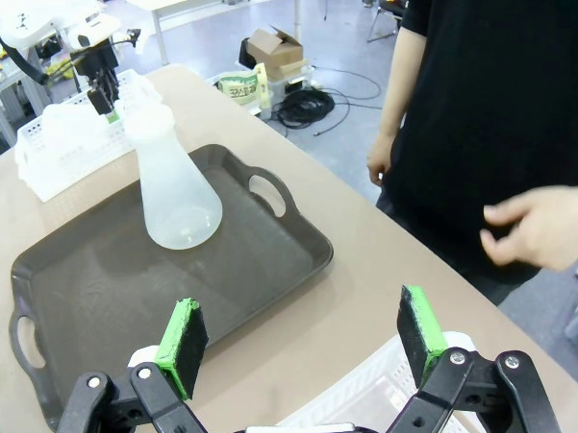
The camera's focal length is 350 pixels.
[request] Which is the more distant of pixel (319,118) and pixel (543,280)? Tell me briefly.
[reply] Pixel (319,118), I'd say.
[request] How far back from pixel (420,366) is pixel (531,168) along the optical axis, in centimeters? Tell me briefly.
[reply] By about 25.5 centimetres.
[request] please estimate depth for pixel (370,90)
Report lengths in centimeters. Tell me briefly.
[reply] Approximately 234.0 centimetres.
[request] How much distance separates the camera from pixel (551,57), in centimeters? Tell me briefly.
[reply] Close to 27.0 centimetres.
